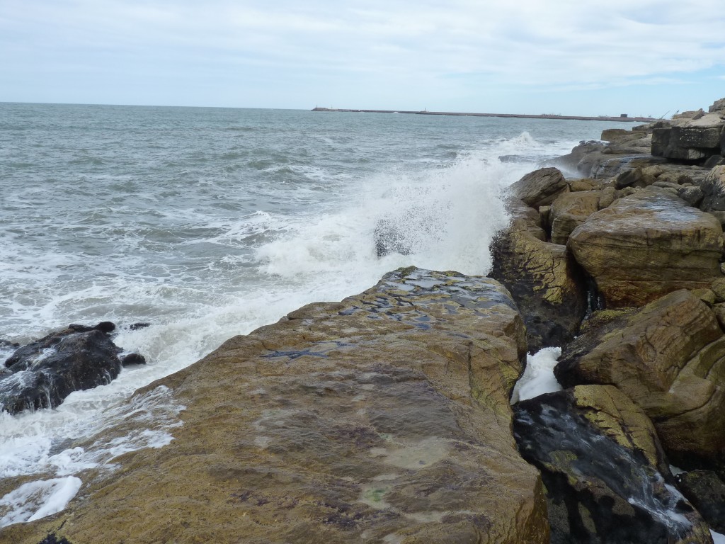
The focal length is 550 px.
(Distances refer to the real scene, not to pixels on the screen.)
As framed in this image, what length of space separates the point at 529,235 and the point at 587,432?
12.5 ft

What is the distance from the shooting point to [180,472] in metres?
2.44

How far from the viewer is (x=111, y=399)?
5062mm

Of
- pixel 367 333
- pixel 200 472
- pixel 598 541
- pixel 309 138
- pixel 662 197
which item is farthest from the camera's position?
pixel 309 138

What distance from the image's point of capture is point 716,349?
440cm

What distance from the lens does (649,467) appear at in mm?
3385

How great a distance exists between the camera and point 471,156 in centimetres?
2767

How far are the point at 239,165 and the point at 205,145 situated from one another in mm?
8928

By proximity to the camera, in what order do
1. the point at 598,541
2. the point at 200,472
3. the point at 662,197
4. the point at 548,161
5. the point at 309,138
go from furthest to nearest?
the point at 309,138 > the point at 548,161 > the point at 662,197 > the point at 598,541 > the point at 200,472

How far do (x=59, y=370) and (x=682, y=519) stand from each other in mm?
5191

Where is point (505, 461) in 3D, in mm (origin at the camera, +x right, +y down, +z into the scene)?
(666, 879, 2537)

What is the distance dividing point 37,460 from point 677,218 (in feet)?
19.9

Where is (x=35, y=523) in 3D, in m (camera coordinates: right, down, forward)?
(-1.32, 1.02, 2.21)

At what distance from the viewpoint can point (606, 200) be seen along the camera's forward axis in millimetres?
7566

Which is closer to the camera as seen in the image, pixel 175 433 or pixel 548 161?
pixel 175 433

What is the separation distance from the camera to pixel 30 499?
8.16 ft

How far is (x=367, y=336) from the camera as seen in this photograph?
13.0 ft

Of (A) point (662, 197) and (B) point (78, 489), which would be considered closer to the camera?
(B) point (78, 489)

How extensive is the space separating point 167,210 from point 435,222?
305 inches

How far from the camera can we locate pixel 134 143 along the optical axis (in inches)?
1178

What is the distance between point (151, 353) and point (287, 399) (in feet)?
11.6

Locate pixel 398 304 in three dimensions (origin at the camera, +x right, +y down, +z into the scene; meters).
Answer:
(0.30, 0.28, 4.63)

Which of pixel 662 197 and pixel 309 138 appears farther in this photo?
pixel 309 138
